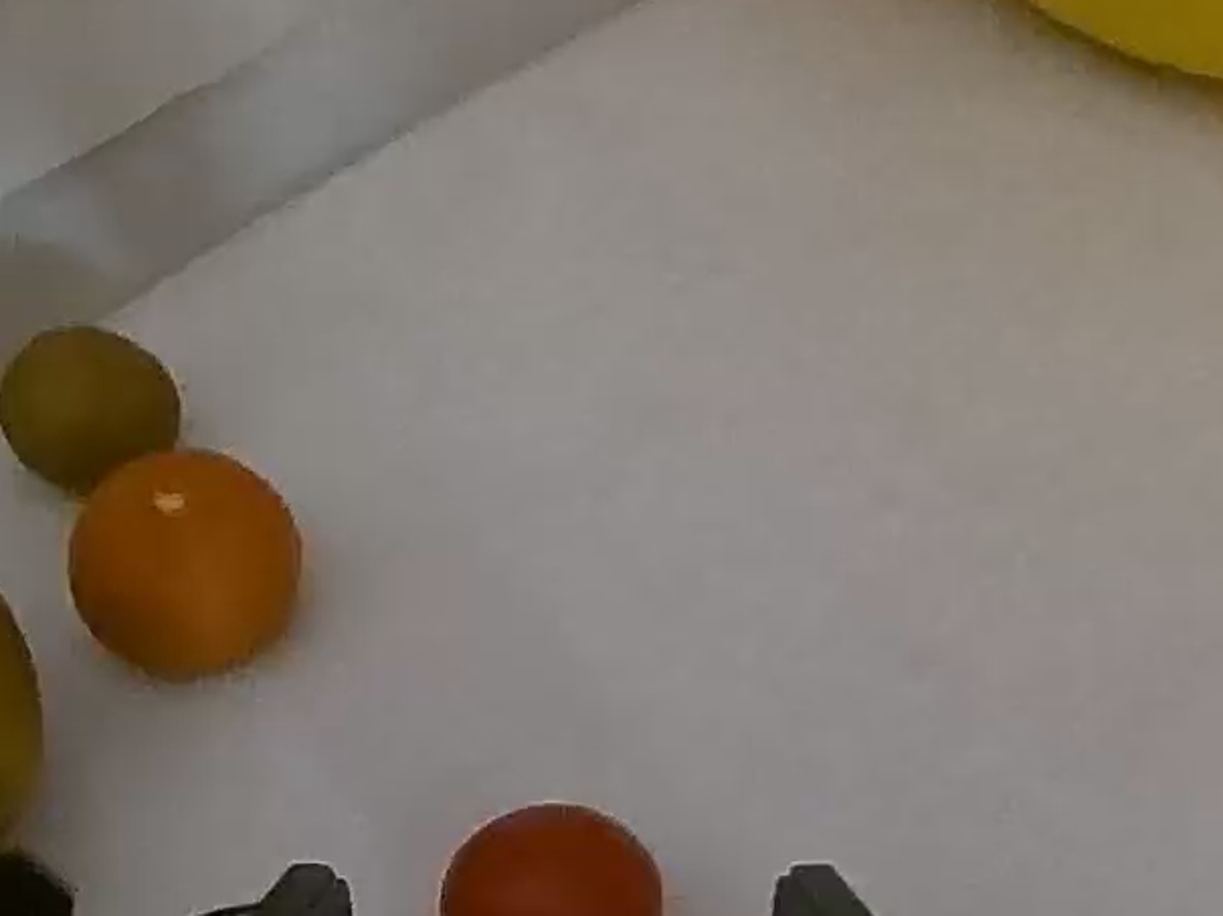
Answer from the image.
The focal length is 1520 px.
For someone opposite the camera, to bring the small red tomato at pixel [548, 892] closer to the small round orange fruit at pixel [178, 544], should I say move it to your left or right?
Right
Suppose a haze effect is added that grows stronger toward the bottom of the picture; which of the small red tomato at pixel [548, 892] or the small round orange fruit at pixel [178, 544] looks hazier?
The small red tomato
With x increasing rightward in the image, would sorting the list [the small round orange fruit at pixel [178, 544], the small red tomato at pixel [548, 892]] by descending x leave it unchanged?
No
